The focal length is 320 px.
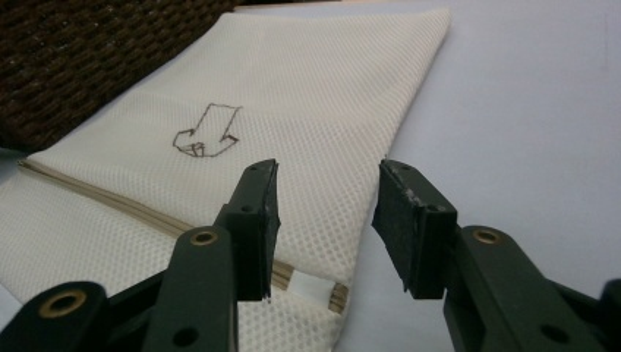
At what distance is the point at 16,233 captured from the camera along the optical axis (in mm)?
227

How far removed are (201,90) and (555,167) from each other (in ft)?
0.98

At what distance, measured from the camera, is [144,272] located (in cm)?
17.9

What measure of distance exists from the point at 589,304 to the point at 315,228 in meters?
0.12

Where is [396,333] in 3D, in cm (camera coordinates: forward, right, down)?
(13.2, 3.6, 6.6)

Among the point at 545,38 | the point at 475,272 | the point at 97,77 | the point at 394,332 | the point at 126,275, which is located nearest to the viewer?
the point at 475,272

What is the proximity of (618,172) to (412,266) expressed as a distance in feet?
0.52

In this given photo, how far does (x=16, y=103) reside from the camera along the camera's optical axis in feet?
0.92

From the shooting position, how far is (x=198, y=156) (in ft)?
0.80

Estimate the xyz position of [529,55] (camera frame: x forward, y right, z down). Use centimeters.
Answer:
(24.7, 17.2, -9.4)

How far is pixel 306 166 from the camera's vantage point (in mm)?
210

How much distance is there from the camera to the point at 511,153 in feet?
0.61

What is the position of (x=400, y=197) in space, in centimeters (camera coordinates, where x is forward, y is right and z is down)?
(8.3, 2.4, 0.6)

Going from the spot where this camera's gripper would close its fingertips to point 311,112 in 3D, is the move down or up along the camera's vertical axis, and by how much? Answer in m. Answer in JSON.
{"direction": "up", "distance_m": 0.057}

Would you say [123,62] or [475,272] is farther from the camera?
[123,62]

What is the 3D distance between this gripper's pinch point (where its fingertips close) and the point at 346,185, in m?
0.08

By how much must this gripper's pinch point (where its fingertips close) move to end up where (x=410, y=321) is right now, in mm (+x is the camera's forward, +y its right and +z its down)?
(22, 34, 55)

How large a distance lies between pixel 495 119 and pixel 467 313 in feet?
0.58

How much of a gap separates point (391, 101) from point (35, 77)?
316 millimetres

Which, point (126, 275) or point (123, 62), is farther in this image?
point (123, 62)

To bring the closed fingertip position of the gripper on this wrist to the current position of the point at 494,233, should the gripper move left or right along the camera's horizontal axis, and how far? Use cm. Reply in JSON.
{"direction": "right", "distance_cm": 3.2}

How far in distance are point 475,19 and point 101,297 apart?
1.188 ft

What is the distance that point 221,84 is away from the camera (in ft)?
1.06

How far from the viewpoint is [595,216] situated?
0.486 ft

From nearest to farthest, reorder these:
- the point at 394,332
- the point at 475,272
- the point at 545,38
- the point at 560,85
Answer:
the point at 475,272
the point at 394,332
the point at 560,85
the point at 545,38

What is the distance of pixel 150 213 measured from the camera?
0.689 feet

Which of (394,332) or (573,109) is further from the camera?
(573,109)
